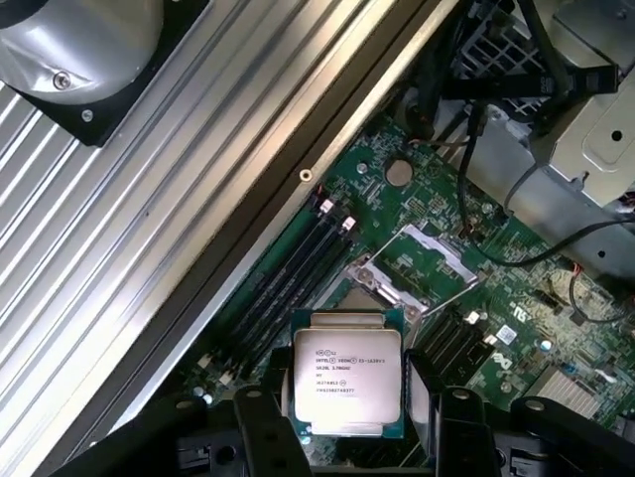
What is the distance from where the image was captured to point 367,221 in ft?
0.98

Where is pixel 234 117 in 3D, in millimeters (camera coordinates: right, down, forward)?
(-68, -104, 323)

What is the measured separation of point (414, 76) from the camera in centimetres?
30.4

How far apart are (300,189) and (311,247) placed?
15.0 centimetres

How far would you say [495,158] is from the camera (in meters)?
0.31

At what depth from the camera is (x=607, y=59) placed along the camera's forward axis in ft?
0.70

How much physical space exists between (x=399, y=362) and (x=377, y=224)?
0.559 ft

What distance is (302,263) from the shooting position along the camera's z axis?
0.30m

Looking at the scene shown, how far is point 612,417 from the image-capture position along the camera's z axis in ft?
1.00

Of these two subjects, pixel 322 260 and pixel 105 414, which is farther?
pixel 322 260

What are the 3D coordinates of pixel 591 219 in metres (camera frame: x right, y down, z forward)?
(0.221, -0.019, 0.312)

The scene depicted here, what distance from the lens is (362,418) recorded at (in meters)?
0.14

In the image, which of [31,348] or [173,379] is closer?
[173,379]

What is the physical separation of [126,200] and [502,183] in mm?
310

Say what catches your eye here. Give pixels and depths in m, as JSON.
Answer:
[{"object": "cpu", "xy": [347, 373], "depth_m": 0.141}]

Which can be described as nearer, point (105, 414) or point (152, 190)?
point (105, 414)

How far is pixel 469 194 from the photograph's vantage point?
297mm

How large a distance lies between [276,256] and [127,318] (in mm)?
143
